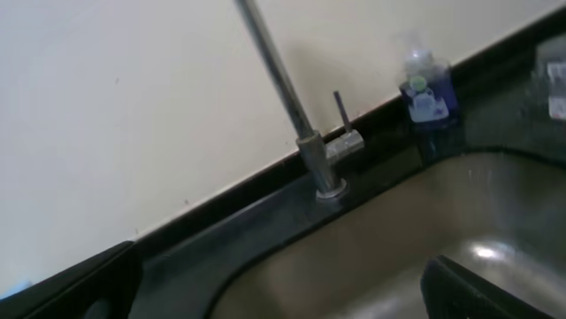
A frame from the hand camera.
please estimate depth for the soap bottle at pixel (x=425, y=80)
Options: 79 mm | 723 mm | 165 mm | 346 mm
346 mm
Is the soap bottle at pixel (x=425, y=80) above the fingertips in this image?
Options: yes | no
yes
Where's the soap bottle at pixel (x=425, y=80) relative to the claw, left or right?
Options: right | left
right
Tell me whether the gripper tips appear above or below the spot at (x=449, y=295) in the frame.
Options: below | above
above
